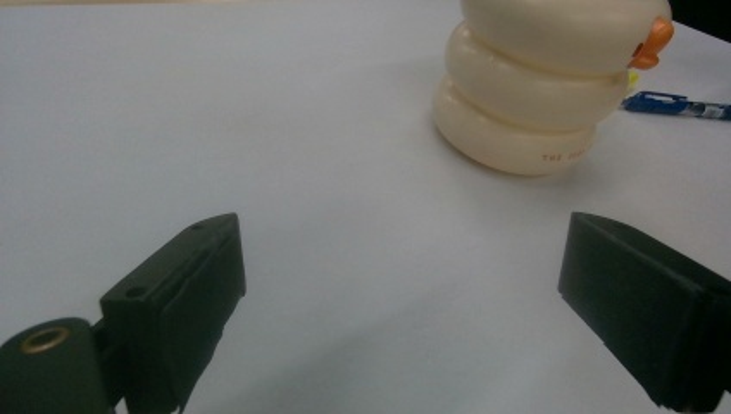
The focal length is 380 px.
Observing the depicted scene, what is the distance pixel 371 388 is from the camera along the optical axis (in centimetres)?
13.3

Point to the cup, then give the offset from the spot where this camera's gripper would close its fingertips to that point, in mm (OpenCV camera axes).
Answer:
(538, 88), offset (75, -66, 69)

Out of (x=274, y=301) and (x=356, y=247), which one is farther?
(x=356, y=247)

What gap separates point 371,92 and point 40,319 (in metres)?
0.223

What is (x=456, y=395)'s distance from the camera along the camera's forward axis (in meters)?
0.134

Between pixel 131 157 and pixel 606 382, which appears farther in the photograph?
pixel 131 157

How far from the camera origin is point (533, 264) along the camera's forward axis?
18.1 cm

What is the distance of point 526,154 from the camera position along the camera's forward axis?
206 mm

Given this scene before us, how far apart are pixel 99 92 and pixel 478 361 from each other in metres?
0.264

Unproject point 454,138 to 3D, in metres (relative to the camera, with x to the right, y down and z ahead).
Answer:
(0.053, -0.041, 0.224)

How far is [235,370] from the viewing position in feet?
0.431

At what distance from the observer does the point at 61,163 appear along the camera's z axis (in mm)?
189

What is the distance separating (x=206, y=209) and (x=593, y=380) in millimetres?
182

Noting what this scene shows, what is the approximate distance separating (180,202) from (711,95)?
1.513ft

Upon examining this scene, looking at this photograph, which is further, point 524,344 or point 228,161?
point 228,161

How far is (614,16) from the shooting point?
0.158m

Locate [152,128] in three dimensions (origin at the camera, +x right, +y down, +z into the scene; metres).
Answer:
(-0.124, -0.046, 0.216)

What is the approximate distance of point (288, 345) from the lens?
0.459 feet
